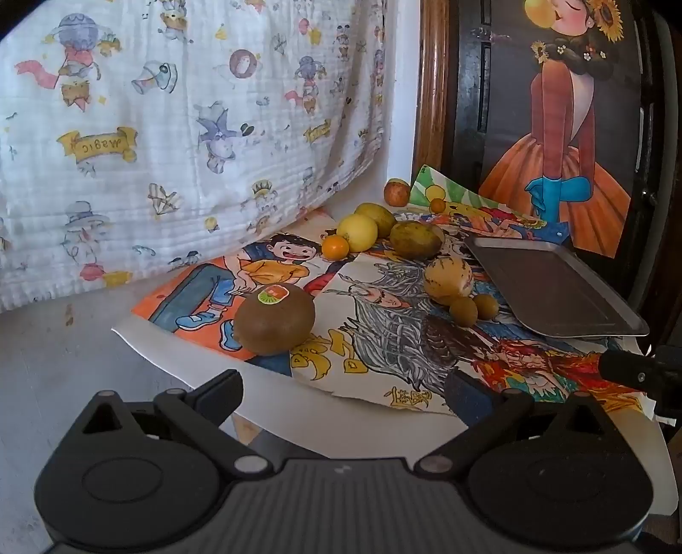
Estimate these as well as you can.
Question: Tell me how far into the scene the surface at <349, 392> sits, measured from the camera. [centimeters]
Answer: 20.0 centimeters

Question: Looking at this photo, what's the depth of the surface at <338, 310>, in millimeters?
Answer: 291 millimeters

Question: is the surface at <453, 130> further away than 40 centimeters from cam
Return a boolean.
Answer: true

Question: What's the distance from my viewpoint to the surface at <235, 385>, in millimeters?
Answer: 119 millimeters

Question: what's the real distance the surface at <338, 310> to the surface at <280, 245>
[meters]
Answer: 0.185 meters

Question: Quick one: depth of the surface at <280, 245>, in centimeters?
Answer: 43.3 centimeters

